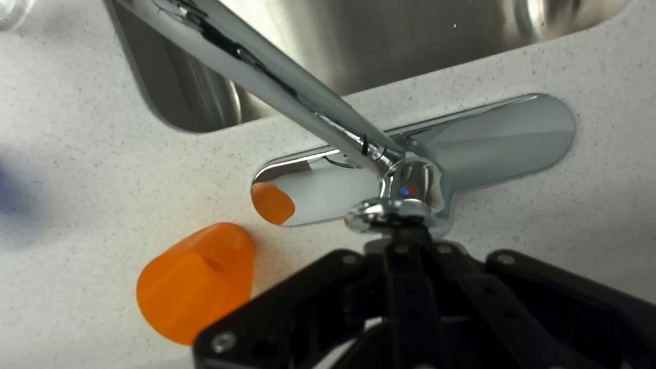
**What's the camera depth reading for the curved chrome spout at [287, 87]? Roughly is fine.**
around 187 mm

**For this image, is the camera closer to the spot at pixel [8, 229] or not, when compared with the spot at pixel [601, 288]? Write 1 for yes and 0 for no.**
0

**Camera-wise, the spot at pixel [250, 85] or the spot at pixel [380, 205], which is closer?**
the spot at pixel [380, 205]

